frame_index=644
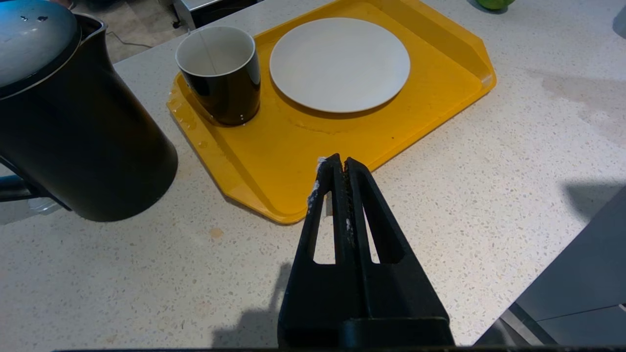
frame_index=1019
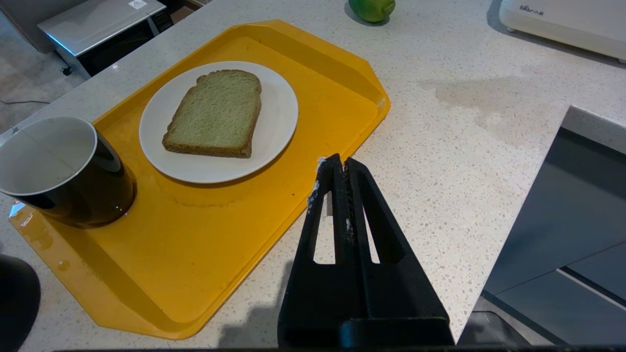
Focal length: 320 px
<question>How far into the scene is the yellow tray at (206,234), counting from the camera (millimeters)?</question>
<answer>around 346 millimeters</answer>
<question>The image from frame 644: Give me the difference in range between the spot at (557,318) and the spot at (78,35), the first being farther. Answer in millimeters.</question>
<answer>around 642 millimeters</answer>
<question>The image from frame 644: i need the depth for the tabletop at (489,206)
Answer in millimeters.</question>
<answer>around 362 millimeters</answer>
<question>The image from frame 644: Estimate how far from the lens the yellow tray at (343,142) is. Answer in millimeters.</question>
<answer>around 411 millimeters</answer>
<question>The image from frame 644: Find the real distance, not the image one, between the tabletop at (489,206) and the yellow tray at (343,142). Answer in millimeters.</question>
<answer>around 187 millimeters</answer>
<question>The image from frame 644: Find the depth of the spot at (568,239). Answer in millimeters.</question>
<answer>around 341 millimeters</answer>
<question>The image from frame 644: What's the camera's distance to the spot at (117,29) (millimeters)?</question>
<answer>around 1854 millimeters</answer>
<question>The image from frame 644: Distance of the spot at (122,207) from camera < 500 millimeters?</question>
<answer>yes</answer>
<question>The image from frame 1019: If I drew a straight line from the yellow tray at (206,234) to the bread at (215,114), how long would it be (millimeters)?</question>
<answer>around 149 millimeters</answer>
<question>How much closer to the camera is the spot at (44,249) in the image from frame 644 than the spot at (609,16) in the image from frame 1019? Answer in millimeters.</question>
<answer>93 millimeters</answer>
